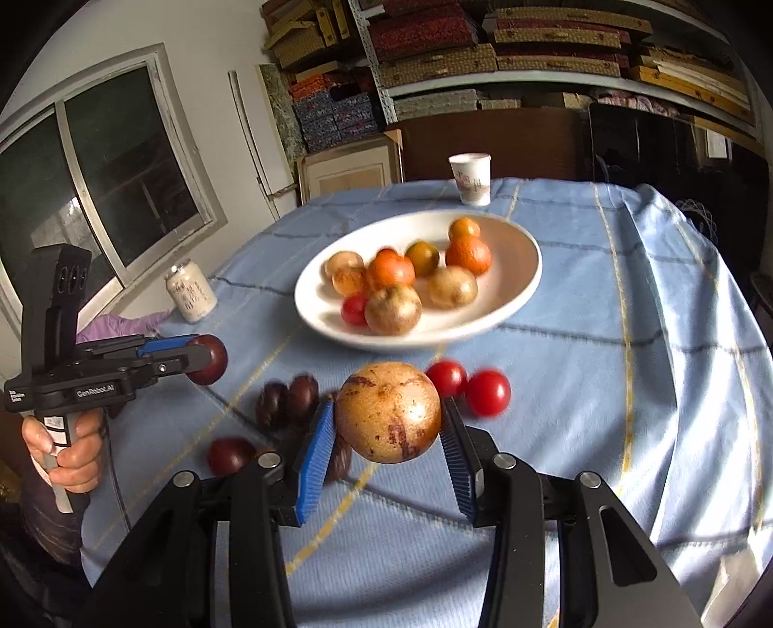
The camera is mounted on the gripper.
How wide is the speckled tan fruit @ column 387, row 404, so I know how far to open the claw?
(1) 0.9 inches (2) 1.6 inches (3) 0.5 inches
Answer: 2
Next, the distance between the speckled tan fruit @ column 387, row 404 and the white plate @ column 511, row 280.
(1) 8.4 inches (2) 16.9 inches (3) 33.7 inches
Answer: 1
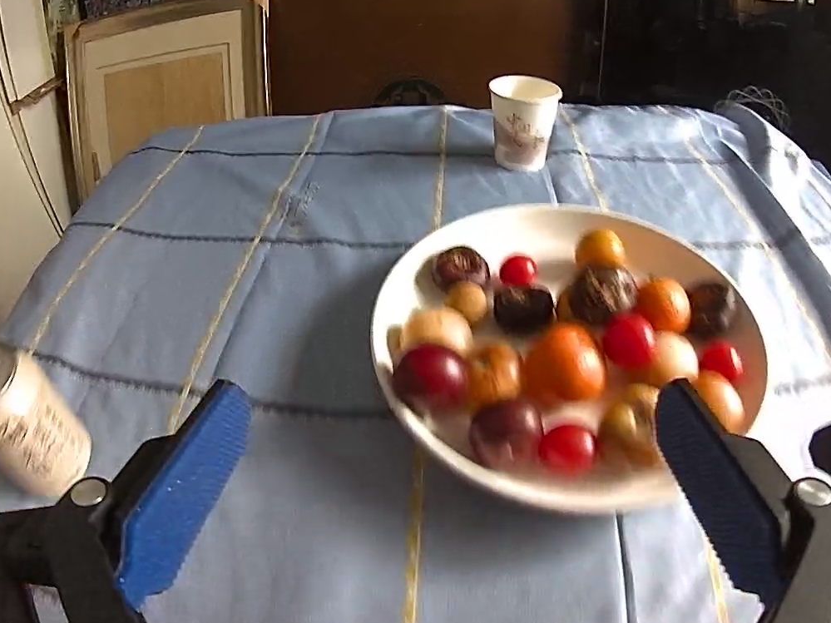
How wide is the paper cup, so I know how far to open the claw?
(1) 3.5 inches (2) 2.3 inches
Answer: 2
Next, the distance between the blue cloth @ column 239, row 250 and the white plate @ column 543, row 232.
(1) 10.0 inches (2) 20.1 inches (3) 40.5 inches (4) 81.4 inches
Answer: 1
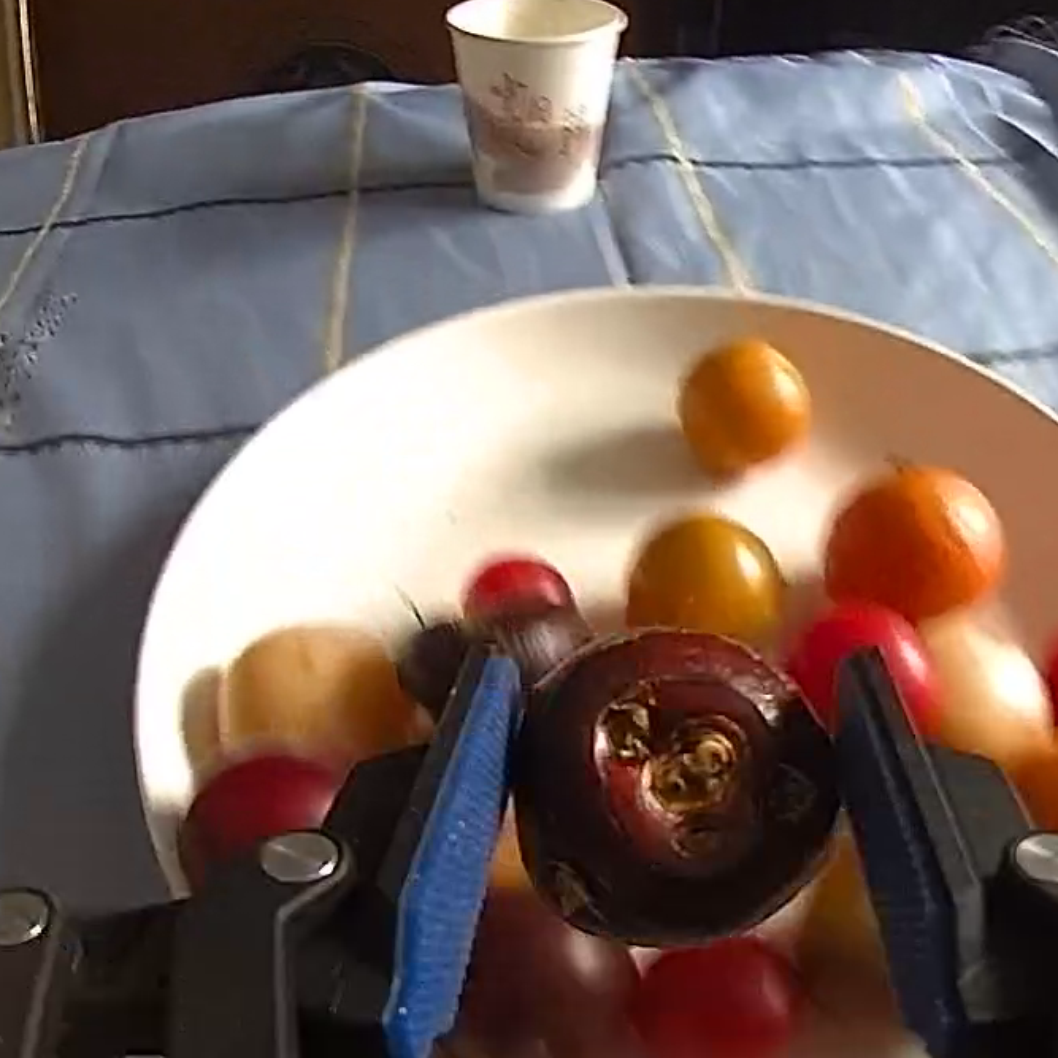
How wide is the small orange fruit @ column 744, row 402, so I know how far to open the claw?
(1) 0.8 inches (2) 0.5 inches (3) 2.4 inches (4) 1.4 inches
Answer: 4
Next, the distance between the small orange fruit @ column 744, row 402 and the white plate @ column 524, row 424.
(1) 2.6 inches (2) 5.1 inches (3) 1.3 inches (4) 0.7 inches
Answer: 1
